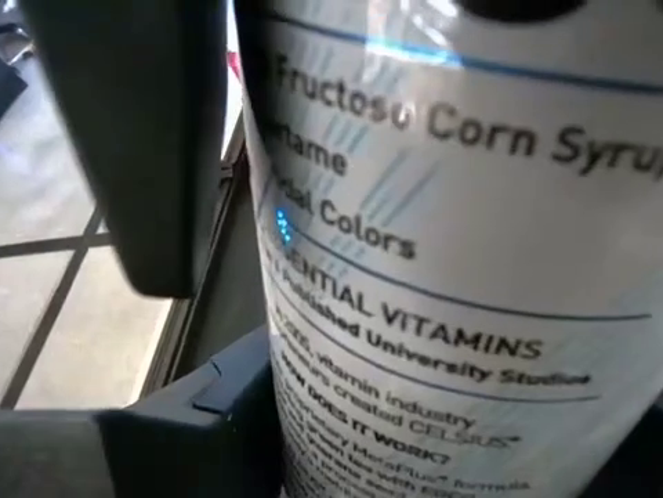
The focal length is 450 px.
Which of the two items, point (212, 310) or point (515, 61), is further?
point (212, 310)

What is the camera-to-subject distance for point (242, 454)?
68 millimetres

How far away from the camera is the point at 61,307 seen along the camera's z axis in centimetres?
180.7

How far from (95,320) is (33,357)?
25.3 centimetres

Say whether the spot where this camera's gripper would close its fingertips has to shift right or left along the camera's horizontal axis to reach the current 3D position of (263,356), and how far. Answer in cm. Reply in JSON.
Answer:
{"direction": "left", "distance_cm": 3.4}

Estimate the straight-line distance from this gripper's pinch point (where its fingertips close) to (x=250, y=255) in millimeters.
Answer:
367

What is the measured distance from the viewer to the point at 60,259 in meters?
1.982

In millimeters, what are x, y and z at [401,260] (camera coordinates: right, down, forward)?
(7, 1, 45)

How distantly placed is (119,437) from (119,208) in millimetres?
22

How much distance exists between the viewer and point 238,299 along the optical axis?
43.5 centimetres

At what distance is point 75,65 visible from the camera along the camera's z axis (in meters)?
0.039

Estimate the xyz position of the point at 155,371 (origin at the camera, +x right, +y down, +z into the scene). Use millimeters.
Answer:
(-149, 105, 398)

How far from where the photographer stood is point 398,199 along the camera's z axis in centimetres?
4.2

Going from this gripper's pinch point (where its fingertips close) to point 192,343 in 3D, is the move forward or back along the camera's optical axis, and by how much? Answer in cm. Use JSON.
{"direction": "forward", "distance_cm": 31.5}

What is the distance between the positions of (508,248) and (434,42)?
0.063ft

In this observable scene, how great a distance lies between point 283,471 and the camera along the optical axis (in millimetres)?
83

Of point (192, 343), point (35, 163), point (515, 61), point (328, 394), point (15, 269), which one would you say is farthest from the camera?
point (35, 163)

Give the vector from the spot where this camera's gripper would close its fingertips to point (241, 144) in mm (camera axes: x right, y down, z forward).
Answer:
(-125, -140, 425)

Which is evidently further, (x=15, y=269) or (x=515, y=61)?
(x=15, y=269)

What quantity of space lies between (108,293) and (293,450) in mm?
1874

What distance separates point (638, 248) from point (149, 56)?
0.046 meters

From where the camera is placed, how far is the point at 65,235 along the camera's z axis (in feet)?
6.788

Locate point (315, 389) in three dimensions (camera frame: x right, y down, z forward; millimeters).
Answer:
(-2, 19, 62)

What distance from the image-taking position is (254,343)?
0.084 metres

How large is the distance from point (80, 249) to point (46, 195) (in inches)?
21.19

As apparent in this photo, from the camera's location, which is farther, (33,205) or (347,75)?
(33,205)

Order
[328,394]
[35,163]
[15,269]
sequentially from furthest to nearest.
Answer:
1. [35,163]
2. [15,269]
3. [328,394]
